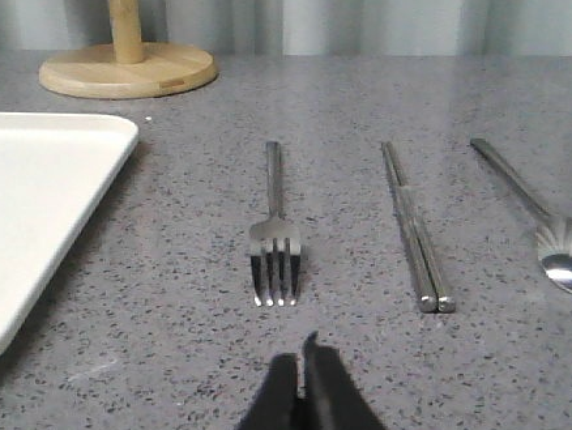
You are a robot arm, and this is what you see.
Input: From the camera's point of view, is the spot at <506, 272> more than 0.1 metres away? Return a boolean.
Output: True
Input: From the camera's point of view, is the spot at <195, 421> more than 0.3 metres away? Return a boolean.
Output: False
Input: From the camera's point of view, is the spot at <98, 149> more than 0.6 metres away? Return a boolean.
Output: False
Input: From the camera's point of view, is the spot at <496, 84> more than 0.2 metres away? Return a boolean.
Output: True
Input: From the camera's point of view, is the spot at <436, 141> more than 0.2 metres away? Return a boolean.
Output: True
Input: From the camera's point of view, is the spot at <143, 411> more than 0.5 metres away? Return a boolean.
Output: False
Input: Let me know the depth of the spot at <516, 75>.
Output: 0.587 metres.
